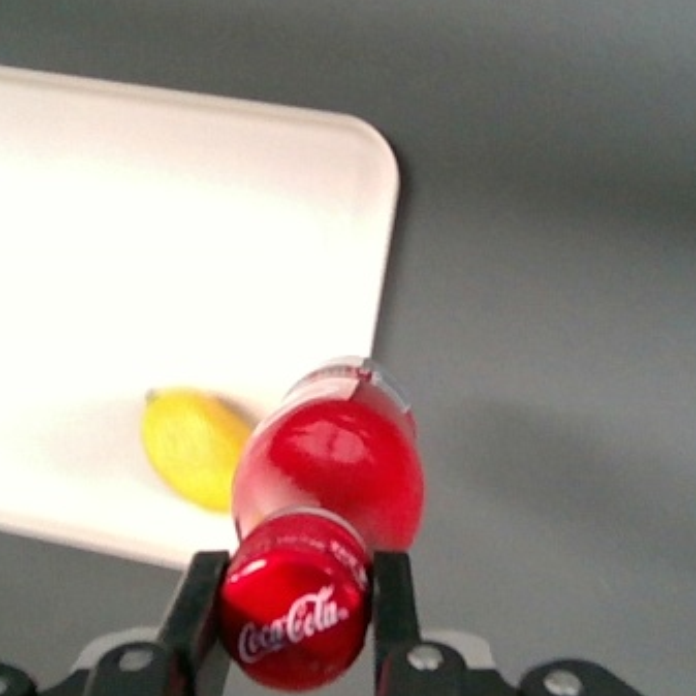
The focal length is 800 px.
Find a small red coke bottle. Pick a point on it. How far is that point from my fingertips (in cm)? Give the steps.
Where the fingertips would meet: at (289, 597), depth: about 15.5 cm
Small red coke bottle: at (327, 478), depth: about 18.0 cm
Ahead = object depth - fingertip depth = 18.0 - 15.5 = 2.5 cm
Right of the fingertips: about 0.7 cm
Down from the fingertips: about -1.8 cm
Total distance = sqrt(ahead^2 + right^2 + down^2) = sqrt(2.5^2 + 0.7^2 + (-1.8)^2) = 3.2 cm
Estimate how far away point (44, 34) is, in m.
0.462
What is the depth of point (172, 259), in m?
0.459
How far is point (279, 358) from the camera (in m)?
0.454
